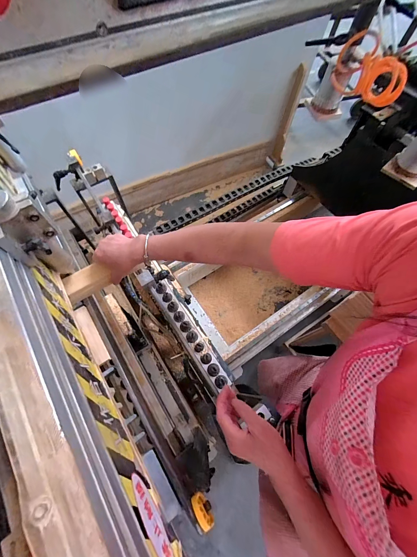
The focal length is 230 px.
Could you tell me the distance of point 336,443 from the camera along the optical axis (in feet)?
0.776

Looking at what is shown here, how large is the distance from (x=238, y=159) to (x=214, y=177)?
0.772 feet

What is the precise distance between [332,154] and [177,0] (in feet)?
6.078

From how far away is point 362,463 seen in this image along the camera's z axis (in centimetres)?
20.7

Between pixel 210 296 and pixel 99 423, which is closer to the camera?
pixel 99 423

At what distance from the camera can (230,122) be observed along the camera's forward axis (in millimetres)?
1643

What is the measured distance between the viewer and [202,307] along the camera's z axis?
1.442 metres

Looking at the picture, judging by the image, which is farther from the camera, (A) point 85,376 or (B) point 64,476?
(A) point 85,376

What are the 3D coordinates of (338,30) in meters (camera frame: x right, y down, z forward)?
(0.306, -0.581, 0.550)

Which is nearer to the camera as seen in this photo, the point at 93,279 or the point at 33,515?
the point at 33,515

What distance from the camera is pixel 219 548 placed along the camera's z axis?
1010mm

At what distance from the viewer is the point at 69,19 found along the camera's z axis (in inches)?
6.51

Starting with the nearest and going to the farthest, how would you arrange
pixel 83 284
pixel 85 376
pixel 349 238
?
pixel 349 238
pixel 85 376
pixel 83 284

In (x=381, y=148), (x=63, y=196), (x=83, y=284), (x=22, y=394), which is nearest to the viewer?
(x=22, y=394)

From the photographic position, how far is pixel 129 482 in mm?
276

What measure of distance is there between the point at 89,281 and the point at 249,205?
1394mm

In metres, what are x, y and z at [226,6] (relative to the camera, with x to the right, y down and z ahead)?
(0.016, -0.251, 0.217)

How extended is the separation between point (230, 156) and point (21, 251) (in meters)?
1.763

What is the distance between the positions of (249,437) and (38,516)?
25.6 centimetres

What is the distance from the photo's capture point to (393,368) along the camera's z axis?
0.214 meters

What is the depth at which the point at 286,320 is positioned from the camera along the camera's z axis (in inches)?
46.41

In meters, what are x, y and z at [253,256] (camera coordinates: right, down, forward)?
(0.076, -0.037, 0.393)

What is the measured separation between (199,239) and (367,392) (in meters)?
0.302
